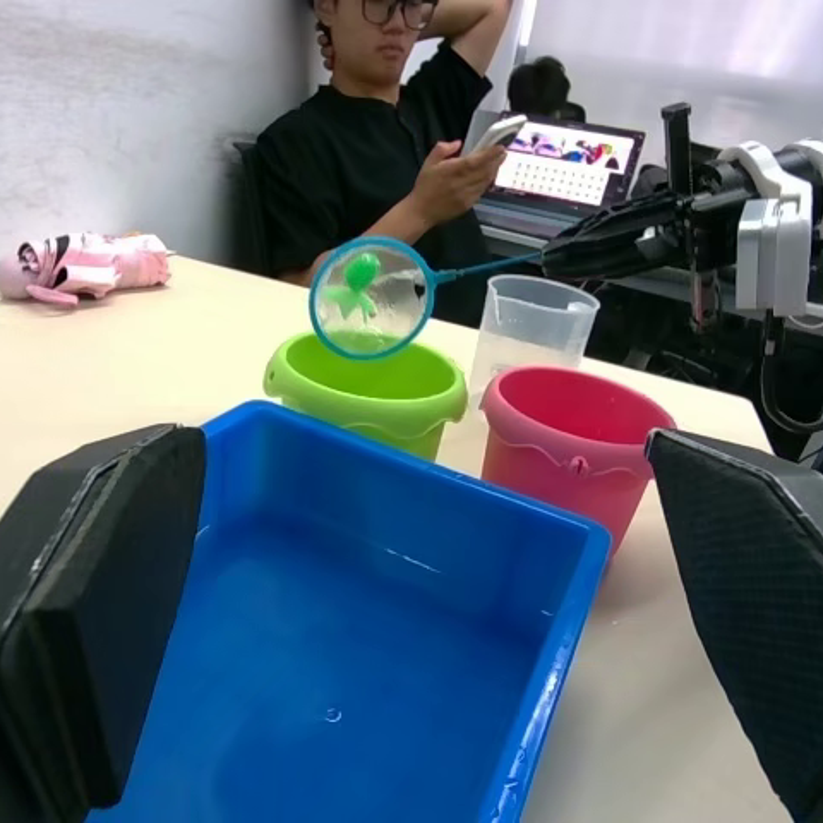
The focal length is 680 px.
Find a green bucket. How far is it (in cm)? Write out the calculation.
Position in the image: (335, 395)
Opposite edges: (279, 348), (461, 416)
Size in the image = √((461 − 279)² + (416 − 348)²) = 194 px
Physical size ≈ 11.1 cm
Depth = focal length × physical size / size in the image = 680 × 11.1 / 194 = 38.9 cm
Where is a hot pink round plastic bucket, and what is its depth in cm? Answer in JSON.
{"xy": [578, 470], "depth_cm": 34.7}
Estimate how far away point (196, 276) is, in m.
0.823
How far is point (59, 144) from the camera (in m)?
0.767
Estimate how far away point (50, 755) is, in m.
0.062
